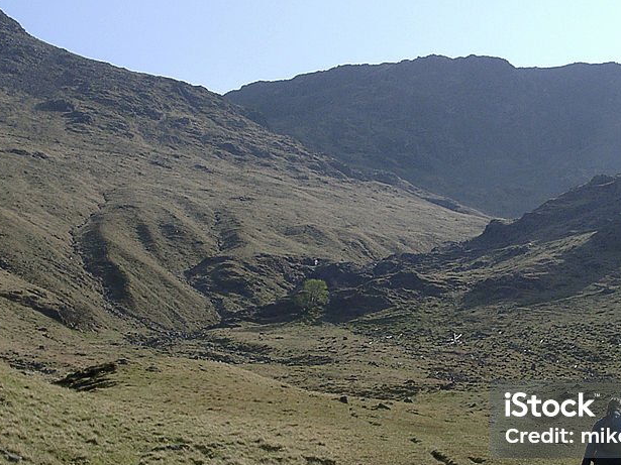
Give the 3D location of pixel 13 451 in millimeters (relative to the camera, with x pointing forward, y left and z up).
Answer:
(21627, 8653, -6484)

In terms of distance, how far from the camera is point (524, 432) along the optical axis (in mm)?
45511

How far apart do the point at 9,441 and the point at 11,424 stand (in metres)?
2.20

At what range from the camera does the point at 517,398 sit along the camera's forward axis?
5796cm

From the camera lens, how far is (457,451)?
3694 centimetres

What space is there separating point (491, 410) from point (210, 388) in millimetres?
26454

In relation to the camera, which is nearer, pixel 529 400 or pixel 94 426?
pixel 94 426

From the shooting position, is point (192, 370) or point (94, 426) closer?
point (94, 426)

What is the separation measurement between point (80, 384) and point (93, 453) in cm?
3160

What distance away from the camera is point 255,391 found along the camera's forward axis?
58.2 m

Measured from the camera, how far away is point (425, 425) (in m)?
51.8

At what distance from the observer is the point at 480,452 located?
37223 mm

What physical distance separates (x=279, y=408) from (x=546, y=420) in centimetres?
2120

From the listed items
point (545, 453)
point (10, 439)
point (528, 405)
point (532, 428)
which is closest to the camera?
point (10, 439)

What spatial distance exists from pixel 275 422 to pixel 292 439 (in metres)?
7.92

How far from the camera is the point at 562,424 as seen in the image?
175 ft

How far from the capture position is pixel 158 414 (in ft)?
120

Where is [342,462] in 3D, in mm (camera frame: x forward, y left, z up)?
(30736, -1409, -10123)

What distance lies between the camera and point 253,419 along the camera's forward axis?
42857 millimetres

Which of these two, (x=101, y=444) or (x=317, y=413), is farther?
(x=317, y=413)

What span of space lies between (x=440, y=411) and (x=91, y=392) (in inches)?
1284

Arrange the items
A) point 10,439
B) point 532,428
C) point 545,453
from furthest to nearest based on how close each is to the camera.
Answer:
1. point 532,428
2. point 545,453
3. point 10,439

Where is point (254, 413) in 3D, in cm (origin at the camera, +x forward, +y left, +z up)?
(4671, 360, -1189)
